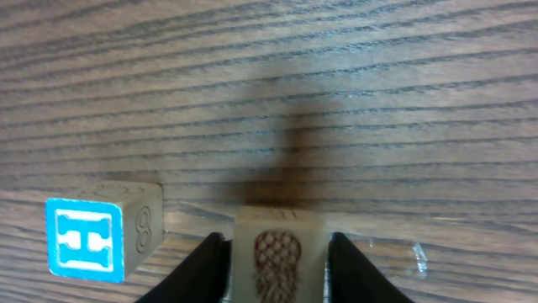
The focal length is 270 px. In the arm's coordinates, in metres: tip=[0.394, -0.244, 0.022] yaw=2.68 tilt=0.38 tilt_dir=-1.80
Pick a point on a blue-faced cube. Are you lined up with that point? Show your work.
Blue-faced cube: pixel (103, 218)
Spot straight below the gripper: (266, 248)
Gap right in the image ≈ -0.058 m
Gap up in the image ≈ 0.009 m
Image right, in the arm's axes = (cos(yaw), sin(yaw)) = (cos(2.68), sin(2.68)) = (-0.895, 0.445)
Image up, in the arm's axes = (-sin(yaw), cos(yaw)) = (-0.445, -0.895)
Move = gap right × image right + gap up × image up = -0.058 × (-0.895, 0.445) + 0.009 × (-0.445, -0.895) = (0.048, -0.034) m
Target = tip + move = (0.394, -0.244) + (0.048, -0.034) = (0.442, -0.278) m
Length of the move = √(0.048² + (-0.034)²) = 0.059 m
Lined up (within 0.02 m)? 0.059 ≥ 0.02, so no
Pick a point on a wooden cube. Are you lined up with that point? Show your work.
Wooden cube: pixel (281, 236)
Spot straight below the gripper: (266, 248)
Gap right in the image ≈ 0.006 m
Gap up in the image ≈ 0.010 m
Image right, in the arm's axes = (cos(yaw), sin(yaw)) = (cos(2.68), sin(2.68)) = (-0.895, 0.445)
Image up, in the arm's axes = (-sin(yaw), cos(yaw)) = (-0.445, -0.895)
Move = gap right × image right + gap up × image up = 0.006 × (-0.895, 0.445) + 0.010 × (-0.445, -0.895) = (-0.010, -0.006) m
Target = tip + move = (0.394, -0.244) + (-0.010, -0.006) = (0.384, -0.250) m
Length of the move = √((-0.010)² + (-0.006)²) = 0.012 m
Lined up (within 0.02 m)? 0.012 < 0.02, so yes
